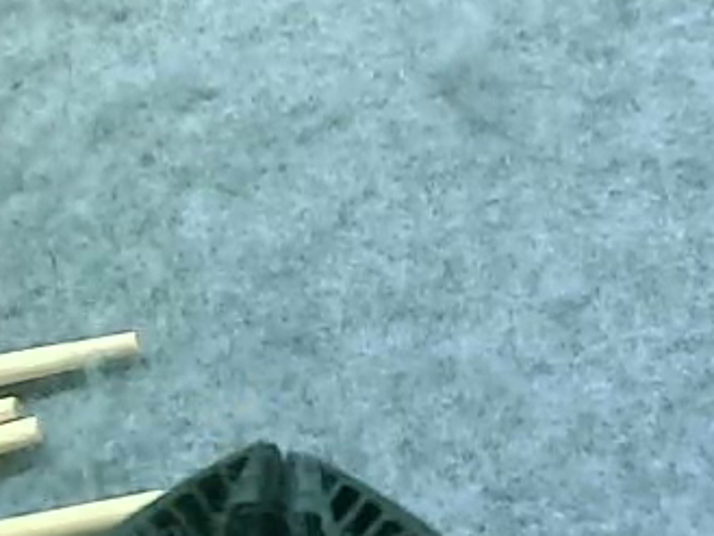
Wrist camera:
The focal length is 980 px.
From this vantage point, how far off is the surface at column 378, row 428?
1: 13.1 inches 2: 6.7 inches
2: 6.7 inches

Not the pixel distance, the real one: how far is the surface at column 558, row 511 from the surface at column 124, row 281?
1: 3.5 inches 2: 5.3 inches
1: 3.5 inches

The surface at column 157, row 194 is less than 3 inches from camera, true?
1: No 2: Yes
1: No

depth from camera for the surface at column 617, row 205
1: 4.2 inches 2: 13.0 inches 3: 2.4 inches 4: 7.4 inches
4: 7.4 inches

